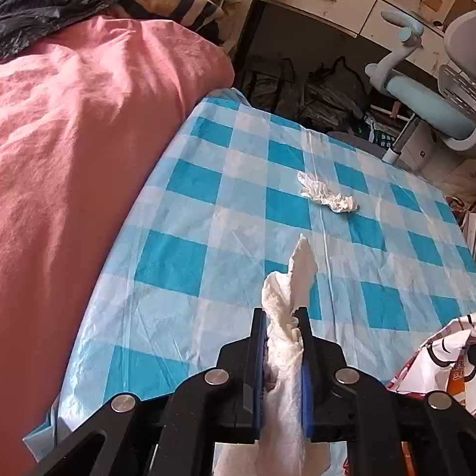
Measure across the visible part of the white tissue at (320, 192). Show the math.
Actual span ≈ 7.7 cm
Edge pixels: (300, 182), (355, 209)
Span in pixels = √((355 - 300)² + (209 - 182)²) = 61 px
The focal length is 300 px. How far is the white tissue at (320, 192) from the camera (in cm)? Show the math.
Distance = focal length · actual span / span in pixels = 300 · 7.7 / 61 = 37.9 cm
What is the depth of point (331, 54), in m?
1.349
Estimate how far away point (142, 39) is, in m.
0.401
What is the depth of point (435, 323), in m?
0.300
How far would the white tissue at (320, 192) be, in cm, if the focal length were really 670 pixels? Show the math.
Distance = focal length · actual span / span in pixels = 670 · 7.7 / 61 = 84.6 cm
